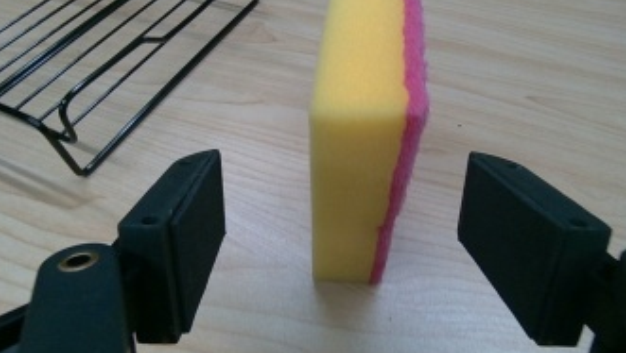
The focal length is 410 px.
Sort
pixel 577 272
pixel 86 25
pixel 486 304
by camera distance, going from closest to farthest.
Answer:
1. pixel 577 272
2. pixel 486 304
3. pixel 86 25

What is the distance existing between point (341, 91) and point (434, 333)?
11.5 cm

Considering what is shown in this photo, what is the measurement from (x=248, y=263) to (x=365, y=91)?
0.112 m

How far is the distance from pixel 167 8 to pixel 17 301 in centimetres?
23.9

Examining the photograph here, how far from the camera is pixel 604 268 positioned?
0.071m

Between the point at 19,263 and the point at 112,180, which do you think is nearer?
the point at 19,263

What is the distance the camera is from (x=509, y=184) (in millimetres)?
84

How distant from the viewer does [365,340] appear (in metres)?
0.173

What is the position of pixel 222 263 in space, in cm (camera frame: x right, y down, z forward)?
(-4.3, 4.1, 19.6)

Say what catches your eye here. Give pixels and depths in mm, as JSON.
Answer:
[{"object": "sponge", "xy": [367, 129], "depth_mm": 115}]

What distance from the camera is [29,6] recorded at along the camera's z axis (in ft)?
1.103

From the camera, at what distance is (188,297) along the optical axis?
0.076 meters

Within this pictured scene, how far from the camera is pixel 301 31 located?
0.303m

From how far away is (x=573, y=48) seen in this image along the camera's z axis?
28.4cm

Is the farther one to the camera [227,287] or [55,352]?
[227,287]

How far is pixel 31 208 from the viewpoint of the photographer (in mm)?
217

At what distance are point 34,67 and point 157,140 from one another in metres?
0.129

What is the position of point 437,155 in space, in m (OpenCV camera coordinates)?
(0.070, -0.012, 0.230)
